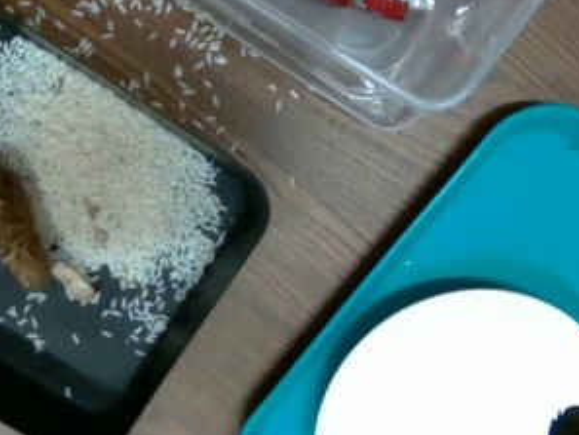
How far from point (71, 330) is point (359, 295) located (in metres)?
0.17

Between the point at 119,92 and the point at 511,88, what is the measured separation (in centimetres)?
22.4

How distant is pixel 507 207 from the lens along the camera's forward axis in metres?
0.38

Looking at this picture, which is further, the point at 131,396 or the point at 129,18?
the point at 131,396

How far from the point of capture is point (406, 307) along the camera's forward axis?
0.38 metres

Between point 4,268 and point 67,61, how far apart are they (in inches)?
4.81

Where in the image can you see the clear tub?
(482, 32)

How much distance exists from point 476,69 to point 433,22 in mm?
36

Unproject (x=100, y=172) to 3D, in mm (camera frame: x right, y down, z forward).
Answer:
(-106, -25, 348)

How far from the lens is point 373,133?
36.8 cm

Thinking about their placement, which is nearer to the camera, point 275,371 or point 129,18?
point 129,18

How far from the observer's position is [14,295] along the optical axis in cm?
35.6

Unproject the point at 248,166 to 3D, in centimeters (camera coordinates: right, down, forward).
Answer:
(-2.4, -2.9, 36.2)

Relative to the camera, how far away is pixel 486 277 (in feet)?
1.28

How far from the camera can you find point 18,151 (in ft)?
1.12

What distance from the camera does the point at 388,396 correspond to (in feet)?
1.28

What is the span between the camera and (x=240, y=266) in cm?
36.4

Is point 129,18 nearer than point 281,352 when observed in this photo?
Yes
